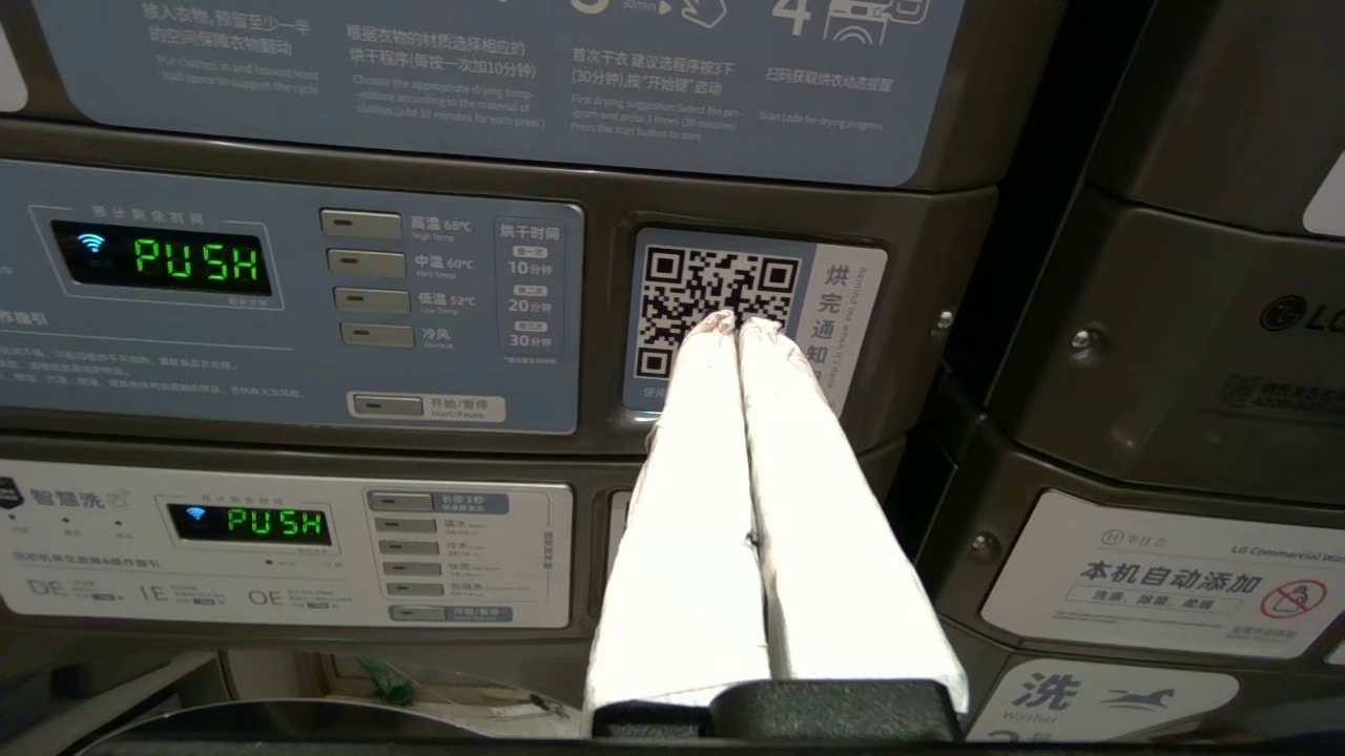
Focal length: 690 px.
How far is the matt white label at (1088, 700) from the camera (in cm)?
44.0
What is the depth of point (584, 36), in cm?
21.8
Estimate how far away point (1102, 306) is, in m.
0.312
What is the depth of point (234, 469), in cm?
30.7
